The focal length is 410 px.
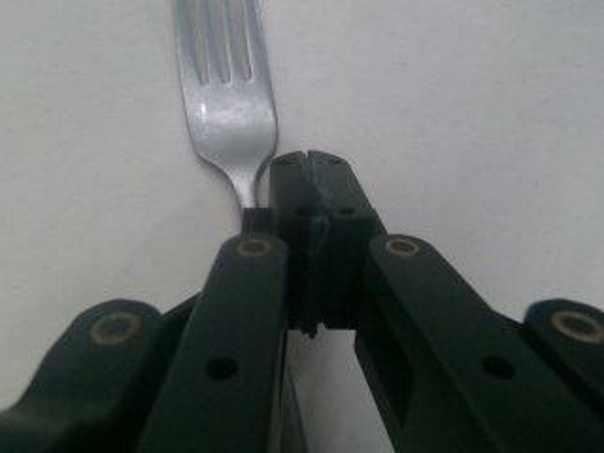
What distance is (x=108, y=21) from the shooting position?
10.6 cm

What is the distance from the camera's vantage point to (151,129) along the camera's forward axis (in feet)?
0.349

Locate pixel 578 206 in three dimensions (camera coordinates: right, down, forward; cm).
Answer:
(8.4, -0.6, 12.9)

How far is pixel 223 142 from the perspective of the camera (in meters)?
0.109

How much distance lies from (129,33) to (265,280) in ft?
0.269

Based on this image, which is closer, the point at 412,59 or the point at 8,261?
the point at 8,261

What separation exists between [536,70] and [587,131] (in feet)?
0.081

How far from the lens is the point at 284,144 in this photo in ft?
0.368

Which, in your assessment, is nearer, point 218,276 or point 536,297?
point 218,276

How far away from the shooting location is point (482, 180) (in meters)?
0.122

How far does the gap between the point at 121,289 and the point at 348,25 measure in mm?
96

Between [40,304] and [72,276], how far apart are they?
1.0 centimetres

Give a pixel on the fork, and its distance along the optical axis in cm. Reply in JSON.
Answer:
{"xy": [231, 114], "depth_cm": 10.9}

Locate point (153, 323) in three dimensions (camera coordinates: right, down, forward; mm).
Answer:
(-24, 16, 64)

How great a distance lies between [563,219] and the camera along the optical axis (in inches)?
5.01

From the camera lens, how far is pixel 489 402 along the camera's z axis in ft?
0.163

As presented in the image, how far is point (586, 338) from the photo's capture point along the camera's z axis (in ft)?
0.206

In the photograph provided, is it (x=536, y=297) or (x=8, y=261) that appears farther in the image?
(x=536, y=297)
